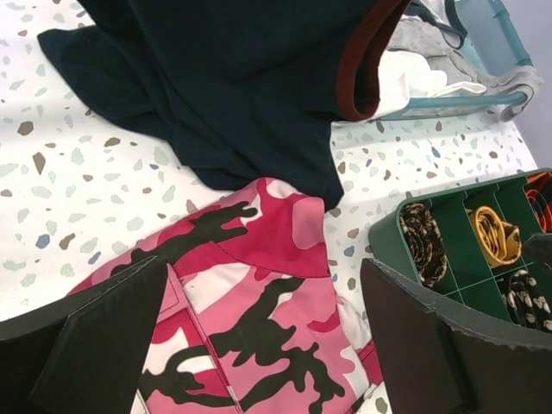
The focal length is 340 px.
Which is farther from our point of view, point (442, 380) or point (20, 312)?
point (20, 312)

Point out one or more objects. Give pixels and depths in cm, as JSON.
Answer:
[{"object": "pink camouflage garment", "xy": [259, 293], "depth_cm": 36.5}]

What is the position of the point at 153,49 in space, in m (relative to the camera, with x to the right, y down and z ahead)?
(-0.131, -0.163, 0.339)

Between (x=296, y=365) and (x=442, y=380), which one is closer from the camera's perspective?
(x=442, y=380)

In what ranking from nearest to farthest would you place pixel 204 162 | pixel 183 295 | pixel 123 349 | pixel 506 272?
pixel 123 349, pixel 183 295, pixel 204 162, pixel 506 272

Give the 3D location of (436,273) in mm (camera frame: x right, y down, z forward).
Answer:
(184, 76, 397)

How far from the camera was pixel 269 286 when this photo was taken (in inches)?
14.59

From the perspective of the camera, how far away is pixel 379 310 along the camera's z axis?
12.2 cm

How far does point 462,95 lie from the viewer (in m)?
0.48

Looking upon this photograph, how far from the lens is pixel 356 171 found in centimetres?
48.8

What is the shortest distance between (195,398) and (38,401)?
285mm

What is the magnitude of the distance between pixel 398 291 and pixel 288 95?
300 mm

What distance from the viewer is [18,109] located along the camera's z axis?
0.38 meters

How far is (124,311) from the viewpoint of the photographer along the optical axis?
10.8 centimetres

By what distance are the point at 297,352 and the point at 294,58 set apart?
29.6 cm

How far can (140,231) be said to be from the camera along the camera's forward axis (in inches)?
14.98

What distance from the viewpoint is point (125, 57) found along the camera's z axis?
380 millimetres

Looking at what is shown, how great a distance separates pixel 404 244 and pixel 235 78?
10.17 inches
